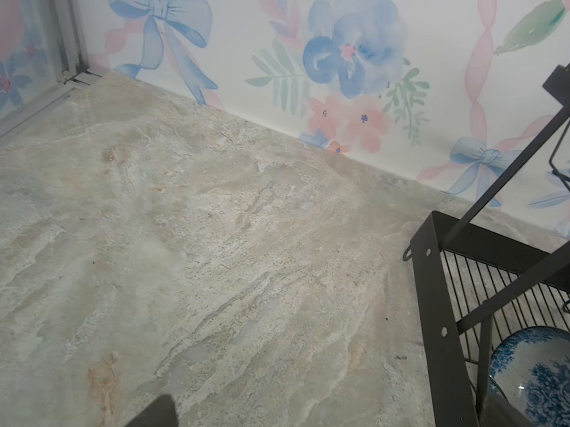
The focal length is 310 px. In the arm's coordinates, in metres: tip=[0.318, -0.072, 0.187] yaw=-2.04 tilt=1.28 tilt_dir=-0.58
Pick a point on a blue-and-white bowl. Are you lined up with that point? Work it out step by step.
Blue-and-white bowl: pixel (564, 394)
Spot straight below the gripper: below the picture
Gap right in the picture ≈ 0.273 m
Gap up in the picture ≈ 0.074 m
Picture right, in the arm's axes = (cos(yaw), sin(yaw)) = (cos(-2.04), sin(-2.04)) = (-0.452, -0.892)
Picture up, in the arm's axes = (-sin(yaw), cos(yaw)) = (0.892, -0.452)
Move = gap right × picture right + gap up × picture up = 0.273 × (-0.452, -0.892) + 0.074 × (0.892, -0.452) = (-0.057, -0.277) m
Goal = tip + move = (0.318, -0.072) + (-0.057, -0.277) = (0.261, -0.349) m
Distance to move = √((-0.057)² + (-0.277)²) = 0.283 m
Lined up (within 0.02 m)? 0.283 ≥ 0.02, so no
